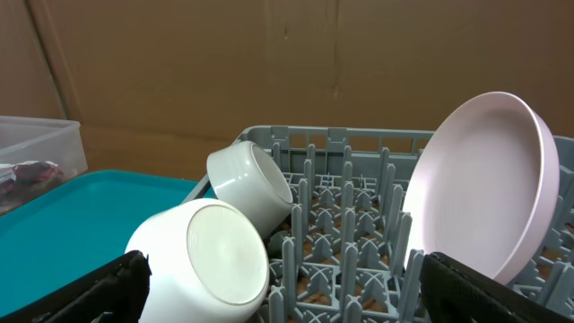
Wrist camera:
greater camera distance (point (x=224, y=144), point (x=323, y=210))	point (x=224, y=144)
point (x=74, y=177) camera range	560 mm
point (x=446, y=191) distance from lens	299 mm
